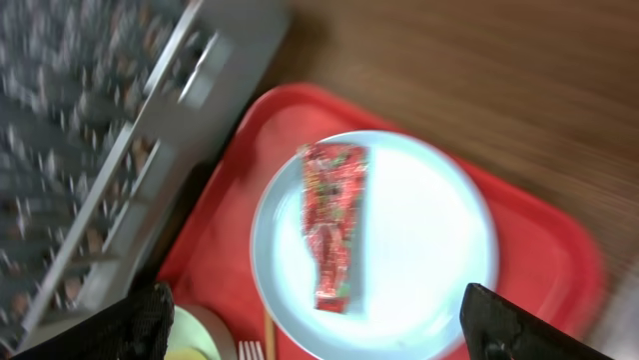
Does the red snack wrapper lie left or right of the jaws? Tell me briefly.
Right!
The distance from the gripper fingertips to the white plate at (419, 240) is what? Tell me briefly.
Looks like 181 millimetres.
What's the approach-axis offset to the red snack wrapper from the fingertips? Tell me briefly.
It's 150 millimetres.
